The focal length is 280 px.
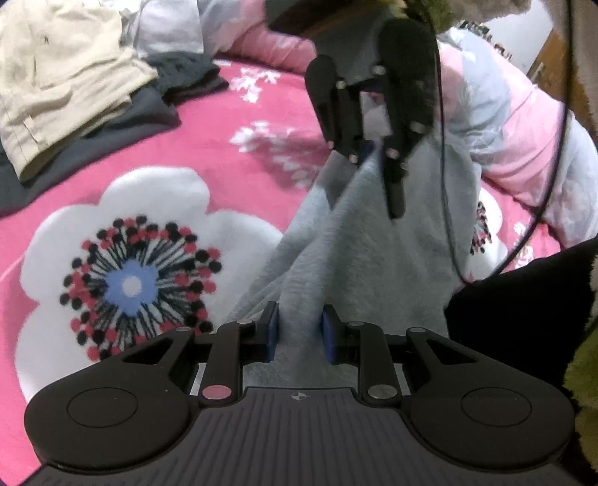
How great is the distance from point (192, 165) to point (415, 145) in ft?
0.677

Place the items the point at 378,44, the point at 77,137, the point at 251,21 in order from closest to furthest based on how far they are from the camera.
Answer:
the point at 378,44 → the point at 77,137 → the point at 251,21

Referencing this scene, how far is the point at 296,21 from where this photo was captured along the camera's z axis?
0.552 feet

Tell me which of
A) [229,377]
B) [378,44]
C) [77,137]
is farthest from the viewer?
[77,137]

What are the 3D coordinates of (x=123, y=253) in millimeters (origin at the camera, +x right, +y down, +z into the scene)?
(-139, 7, 185)

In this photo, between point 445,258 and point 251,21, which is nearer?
point 445,258

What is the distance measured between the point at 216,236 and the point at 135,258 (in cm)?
6.9

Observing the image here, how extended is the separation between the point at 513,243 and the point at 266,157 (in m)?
0.401

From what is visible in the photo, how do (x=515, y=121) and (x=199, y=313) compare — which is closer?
(x=199, y=313)

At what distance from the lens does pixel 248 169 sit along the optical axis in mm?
272

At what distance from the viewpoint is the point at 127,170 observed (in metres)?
0.230

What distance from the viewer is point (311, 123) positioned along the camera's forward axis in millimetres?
351

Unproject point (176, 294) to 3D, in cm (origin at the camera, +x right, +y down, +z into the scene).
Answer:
(-8.9, 3.6, 18.2)

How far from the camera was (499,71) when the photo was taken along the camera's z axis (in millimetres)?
370

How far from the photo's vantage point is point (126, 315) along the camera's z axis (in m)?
0.161

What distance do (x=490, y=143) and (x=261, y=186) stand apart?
0.417 metres

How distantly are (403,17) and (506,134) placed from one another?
0.371 metres

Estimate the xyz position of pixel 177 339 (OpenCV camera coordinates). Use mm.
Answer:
(-42, 32, 84)

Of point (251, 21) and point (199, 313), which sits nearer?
point (199, 313)

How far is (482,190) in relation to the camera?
40.6cm

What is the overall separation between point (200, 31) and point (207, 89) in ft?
0.485

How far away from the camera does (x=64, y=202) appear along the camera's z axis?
0.190 meters

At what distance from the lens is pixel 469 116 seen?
1.252 ft
